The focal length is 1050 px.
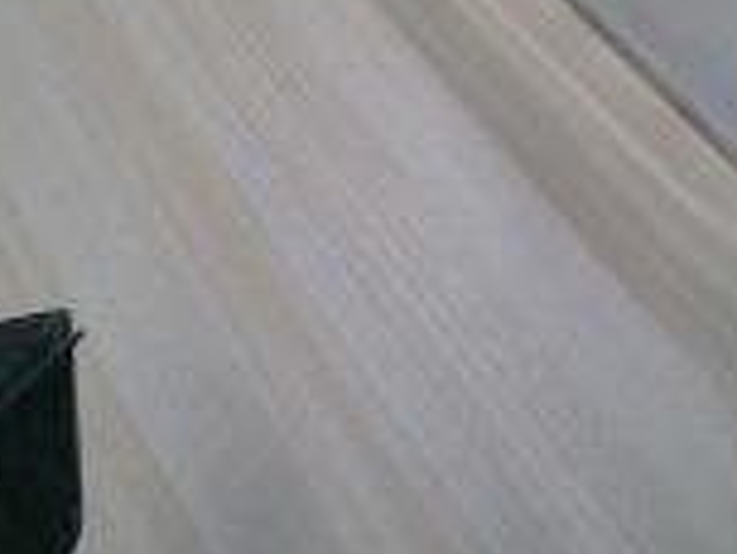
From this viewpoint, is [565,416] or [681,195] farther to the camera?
[681,195]

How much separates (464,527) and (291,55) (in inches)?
3.70

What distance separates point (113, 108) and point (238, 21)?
3.0cm

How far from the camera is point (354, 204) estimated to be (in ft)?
0.572

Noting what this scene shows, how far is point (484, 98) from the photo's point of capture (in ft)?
0.613

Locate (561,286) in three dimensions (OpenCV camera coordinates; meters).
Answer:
(0.030, 0.002, 0.165)

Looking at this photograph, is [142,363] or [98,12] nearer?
[142,363]

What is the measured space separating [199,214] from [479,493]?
6.5 centimetres

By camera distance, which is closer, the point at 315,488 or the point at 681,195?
the point at 315,488

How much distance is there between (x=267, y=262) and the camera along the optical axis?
16.8 cm

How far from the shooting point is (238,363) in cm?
15.8

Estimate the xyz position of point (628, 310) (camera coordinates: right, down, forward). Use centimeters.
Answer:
(4.0, 0.5, 16.2)

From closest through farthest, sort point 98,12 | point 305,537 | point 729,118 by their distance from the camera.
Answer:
point 305,537, point 729,118, point 98,12

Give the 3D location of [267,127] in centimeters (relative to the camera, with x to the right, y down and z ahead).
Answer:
(-1.8, -2.6, 18.4)

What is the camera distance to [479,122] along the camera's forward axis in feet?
0.603

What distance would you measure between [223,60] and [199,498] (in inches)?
3.34

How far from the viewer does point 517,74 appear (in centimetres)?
19.0

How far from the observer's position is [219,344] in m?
0.160

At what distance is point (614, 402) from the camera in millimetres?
154

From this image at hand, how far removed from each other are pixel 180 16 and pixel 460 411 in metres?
0.097

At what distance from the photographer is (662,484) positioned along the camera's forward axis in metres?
0.147

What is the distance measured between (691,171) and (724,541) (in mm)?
65

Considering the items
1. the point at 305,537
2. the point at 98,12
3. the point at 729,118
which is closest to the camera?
the point at 305,537
